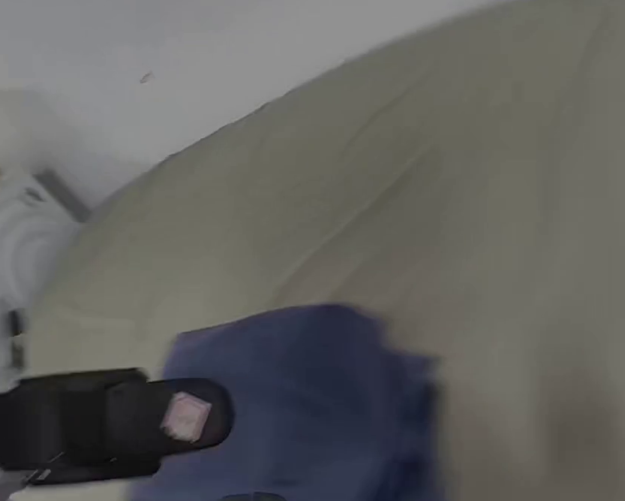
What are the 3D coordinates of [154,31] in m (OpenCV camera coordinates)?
(-0.459, -0.700, 1.174)

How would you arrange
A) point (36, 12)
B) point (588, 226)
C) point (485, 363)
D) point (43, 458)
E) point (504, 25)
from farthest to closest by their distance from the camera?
point (36, 12)
point (504, 25)
point (588, 226)
point (485, 363)
point (43, 458)

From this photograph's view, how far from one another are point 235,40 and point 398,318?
1134 millimetres

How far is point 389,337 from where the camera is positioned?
31.0 centimetres

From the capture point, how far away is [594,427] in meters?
0.19

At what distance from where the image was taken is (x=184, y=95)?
1.31 m

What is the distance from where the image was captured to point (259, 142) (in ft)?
2.77

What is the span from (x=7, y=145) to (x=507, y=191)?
6.176 ft

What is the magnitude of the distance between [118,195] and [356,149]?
1012 millimetres

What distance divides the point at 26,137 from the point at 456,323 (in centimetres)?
179.5

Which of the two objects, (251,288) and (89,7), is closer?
(251,288)

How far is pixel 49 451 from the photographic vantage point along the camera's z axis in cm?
12.2

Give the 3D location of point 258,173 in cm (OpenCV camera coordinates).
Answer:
(-8.8, -13.1, 70.8)

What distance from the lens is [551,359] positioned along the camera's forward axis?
0.23 meters

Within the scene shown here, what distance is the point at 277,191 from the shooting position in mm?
604

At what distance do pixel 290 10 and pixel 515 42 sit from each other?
0.71 m

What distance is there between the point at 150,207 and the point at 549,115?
0.83 m

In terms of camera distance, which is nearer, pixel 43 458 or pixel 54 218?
pixel 43 458

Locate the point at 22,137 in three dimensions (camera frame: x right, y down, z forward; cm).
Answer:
(-116.3, -51.4, 145.4)

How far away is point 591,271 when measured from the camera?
0.855 feet

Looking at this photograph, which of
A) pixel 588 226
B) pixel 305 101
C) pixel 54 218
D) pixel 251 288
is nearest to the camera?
pixel 588 226

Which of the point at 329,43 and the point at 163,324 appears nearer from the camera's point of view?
the point at 163,324

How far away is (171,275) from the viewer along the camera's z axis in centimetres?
59.1
